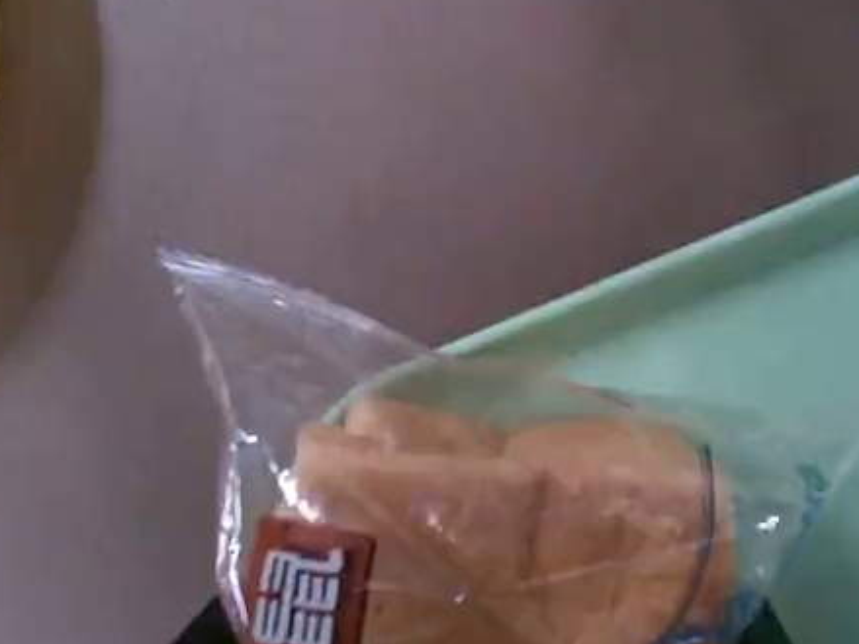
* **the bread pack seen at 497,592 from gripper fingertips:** 1.6 in.
